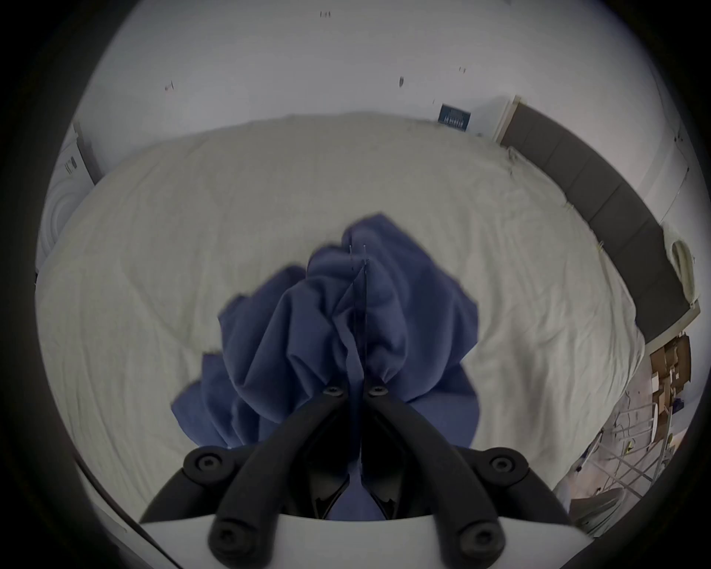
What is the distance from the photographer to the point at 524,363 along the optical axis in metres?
0.199

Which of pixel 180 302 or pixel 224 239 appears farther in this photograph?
pixel 224 239

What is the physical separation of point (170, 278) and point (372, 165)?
0.399 meters

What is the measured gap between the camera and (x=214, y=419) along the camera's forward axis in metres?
0.124

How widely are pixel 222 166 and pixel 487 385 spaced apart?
590mm

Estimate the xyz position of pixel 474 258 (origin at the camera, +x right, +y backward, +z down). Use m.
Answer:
(0.171, -0.273, -0.038)

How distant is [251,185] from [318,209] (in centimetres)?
14.2

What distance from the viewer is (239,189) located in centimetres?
29.7

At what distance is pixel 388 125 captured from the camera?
577mm

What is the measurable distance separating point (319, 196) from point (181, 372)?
0.294 meters

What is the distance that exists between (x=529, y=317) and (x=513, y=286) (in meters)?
0.054

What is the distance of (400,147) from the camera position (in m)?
0.460

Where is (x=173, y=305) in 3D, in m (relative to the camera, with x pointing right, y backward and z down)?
(-0.209, -0.181, 0.023)

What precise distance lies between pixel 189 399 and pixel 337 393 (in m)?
0.167

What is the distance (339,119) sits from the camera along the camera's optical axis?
0.578m

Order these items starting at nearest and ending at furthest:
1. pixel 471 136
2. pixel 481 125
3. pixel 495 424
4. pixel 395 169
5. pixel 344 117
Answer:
pixel 495 424 → pixel 395 169 → pixel 344 117 → pixel 471 136 → pixel 481 125

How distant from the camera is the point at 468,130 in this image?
0.786 metres

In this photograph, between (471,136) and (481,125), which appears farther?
(481,125)

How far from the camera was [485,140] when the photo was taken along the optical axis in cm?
71.1

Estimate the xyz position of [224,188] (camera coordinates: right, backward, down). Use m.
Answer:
(-0.232, -0.298, -0.170)

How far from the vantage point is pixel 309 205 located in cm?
28.8

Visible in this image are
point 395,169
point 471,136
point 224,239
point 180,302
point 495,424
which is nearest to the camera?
point 495,424

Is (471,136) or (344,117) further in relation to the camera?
(471,136)
